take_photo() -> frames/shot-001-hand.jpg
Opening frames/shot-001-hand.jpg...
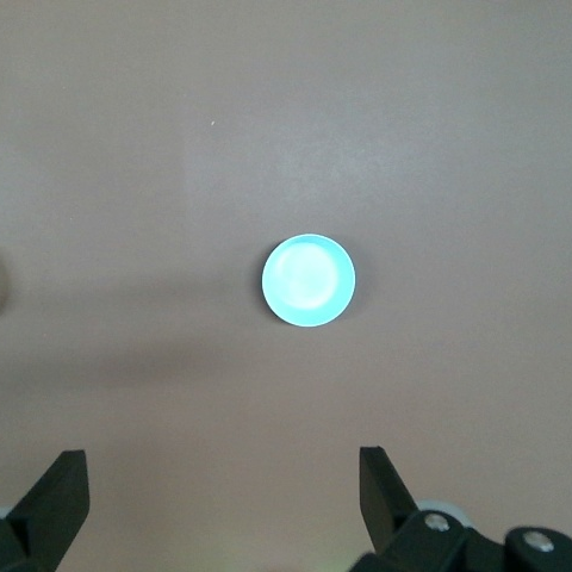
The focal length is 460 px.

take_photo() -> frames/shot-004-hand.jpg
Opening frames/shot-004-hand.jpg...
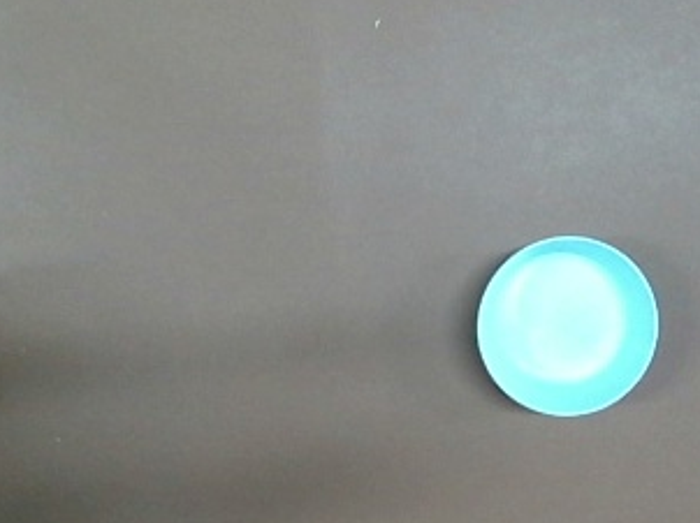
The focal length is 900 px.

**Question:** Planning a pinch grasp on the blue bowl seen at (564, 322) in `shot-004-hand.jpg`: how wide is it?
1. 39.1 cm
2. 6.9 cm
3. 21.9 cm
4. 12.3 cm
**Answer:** 4

